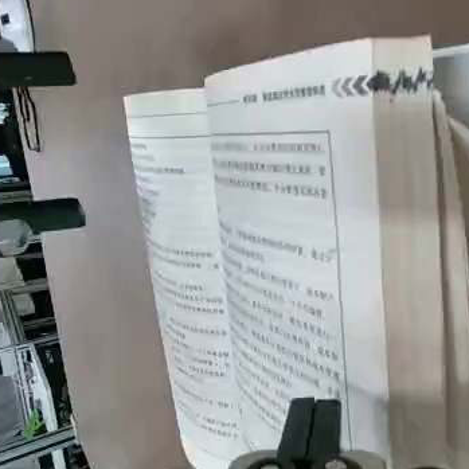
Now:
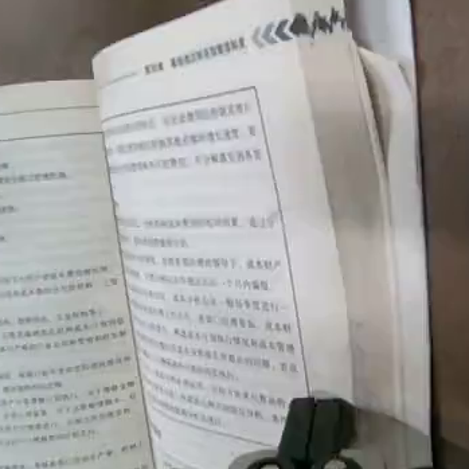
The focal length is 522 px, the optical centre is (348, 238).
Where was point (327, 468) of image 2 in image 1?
on the gripper
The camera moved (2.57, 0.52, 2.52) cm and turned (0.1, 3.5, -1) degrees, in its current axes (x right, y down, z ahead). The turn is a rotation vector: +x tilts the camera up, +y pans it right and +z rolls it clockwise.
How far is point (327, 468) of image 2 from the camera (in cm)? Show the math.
Match in image 1: it moves with the camera, so can't triangulate
Estimated depth ~ 10.9 cm
